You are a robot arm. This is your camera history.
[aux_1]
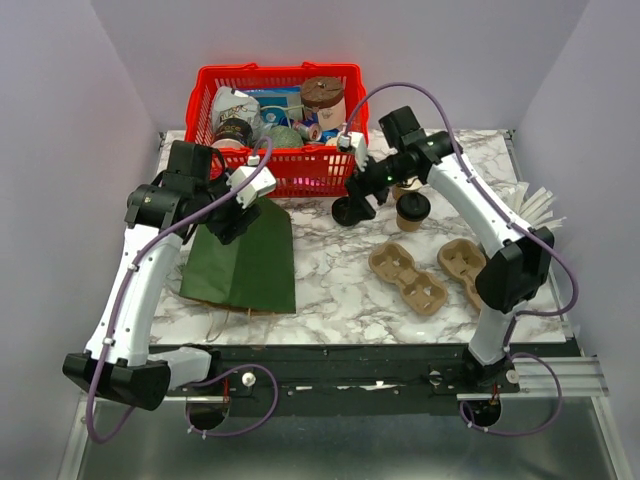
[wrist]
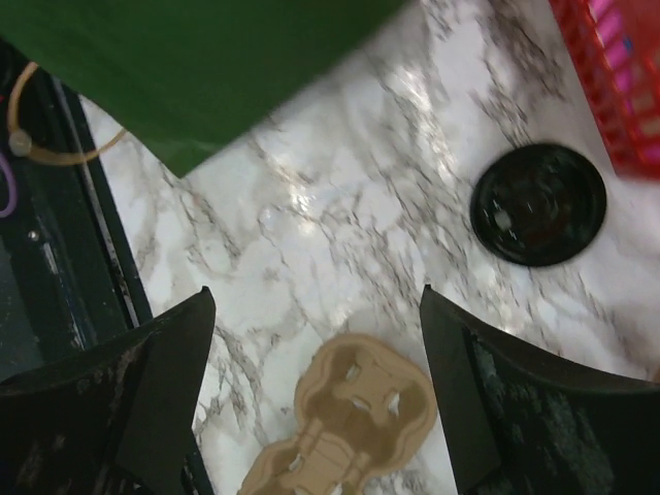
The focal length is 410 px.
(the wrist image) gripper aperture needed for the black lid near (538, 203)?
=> 8.7 centimetres
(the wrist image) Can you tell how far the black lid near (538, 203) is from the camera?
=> 30.0 centimetres
